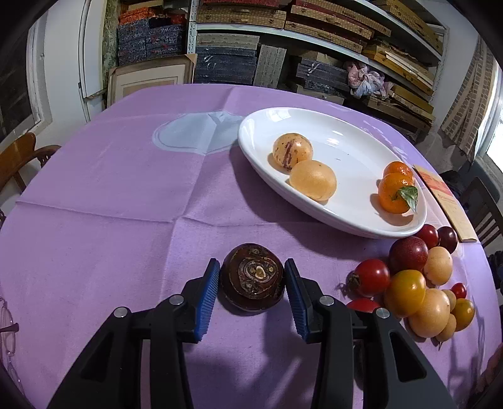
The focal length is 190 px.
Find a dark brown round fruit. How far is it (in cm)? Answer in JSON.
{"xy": [252, 283], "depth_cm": 10.2}
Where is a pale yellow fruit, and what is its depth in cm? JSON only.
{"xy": [311, 178], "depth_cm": 15.8}
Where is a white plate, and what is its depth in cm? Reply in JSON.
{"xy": [358, 159], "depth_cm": 25.4}
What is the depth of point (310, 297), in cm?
7.9
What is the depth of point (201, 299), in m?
0.079
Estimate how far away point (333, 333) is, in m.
0.056
